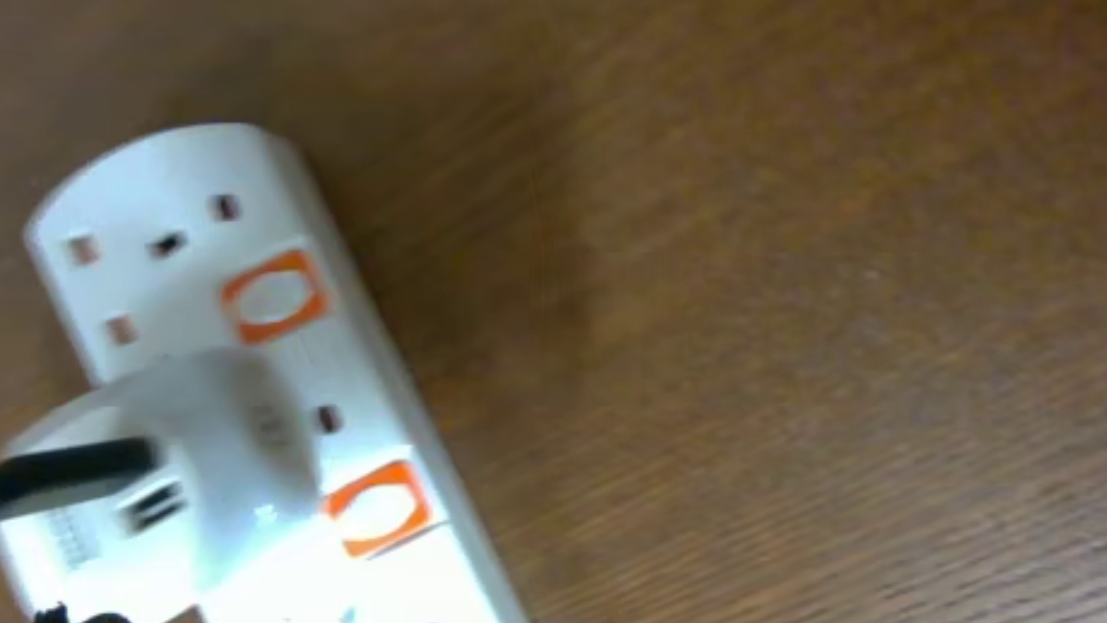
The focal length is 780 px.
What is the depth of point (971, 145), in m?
0.166
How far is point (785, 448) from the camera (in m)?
0.178
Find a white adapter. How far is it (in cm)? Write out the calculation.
Pixel: (297, 525)
Edges: (78, 620), (439, 442)
Apparent size = √((439 - 78)² + (620 - 442)²) = 402 px
True size ≈ 8.4 cm
Depth = focal length · true size / apparent size = 780 · 8.4 / 402 = 16.3 cm
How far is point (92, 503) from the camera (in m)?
0.156
